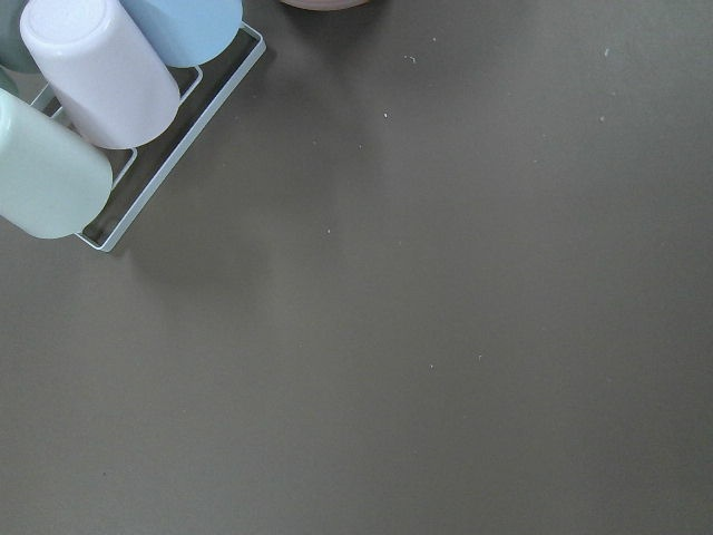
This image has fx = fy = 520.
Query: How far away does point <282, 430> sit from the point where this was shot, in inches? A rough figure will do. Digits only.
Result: 16
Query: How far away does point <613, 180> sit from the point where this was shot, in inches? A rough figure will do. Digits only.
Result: 17
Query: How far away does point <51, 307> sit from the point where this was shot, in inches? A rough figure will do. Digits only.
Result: 17
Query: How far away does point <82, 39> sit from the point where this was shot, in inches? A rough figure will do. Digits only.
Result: 11
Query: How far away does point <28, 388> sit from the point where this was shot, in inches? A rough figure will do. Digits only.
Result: 17
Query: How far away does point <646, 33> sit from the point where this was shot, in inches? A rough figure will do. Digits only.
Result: 17
